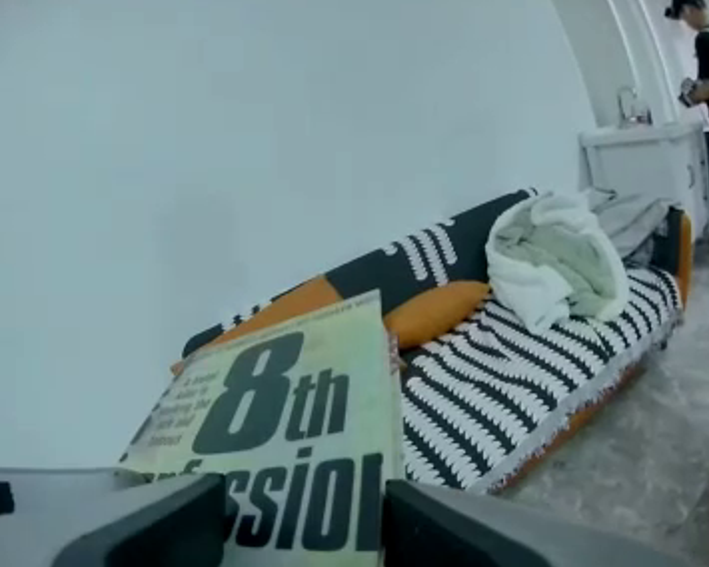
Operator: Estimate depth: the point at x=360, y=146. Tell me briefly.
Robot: Estimated at 101.1 centimeters.
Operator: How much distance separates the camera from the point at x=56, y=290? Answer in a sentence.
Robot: I'd say 69.6 centimeters.
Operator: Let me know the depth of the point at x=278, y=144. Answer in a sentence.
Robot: It's 91.3 centimeters away.
